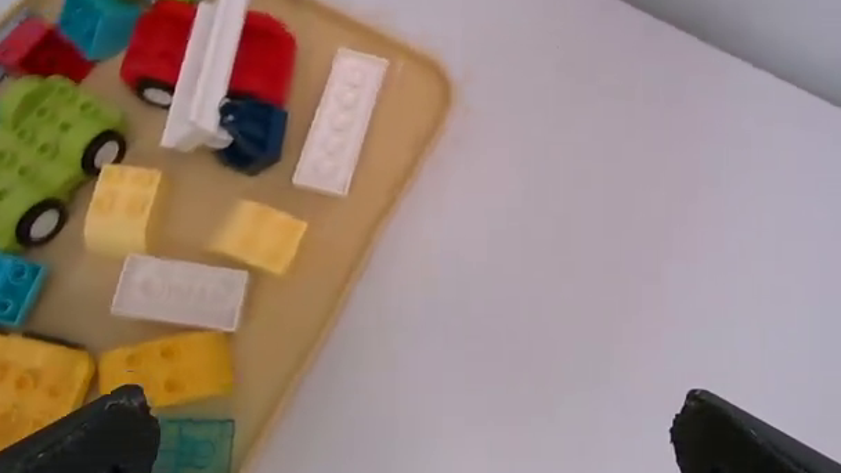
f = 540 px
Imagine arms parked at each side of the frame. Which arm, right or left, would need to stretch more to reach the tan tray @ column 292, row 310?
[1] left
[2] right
2
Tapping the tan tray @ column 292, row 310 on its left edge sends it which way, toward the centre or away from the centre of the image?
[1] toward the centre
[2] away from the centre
1
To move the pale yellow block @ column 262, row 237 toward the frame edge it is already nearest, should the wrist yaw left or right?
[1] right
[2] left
1
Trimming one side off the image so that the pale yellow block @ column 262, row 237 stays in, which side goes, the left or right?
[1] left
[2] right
2
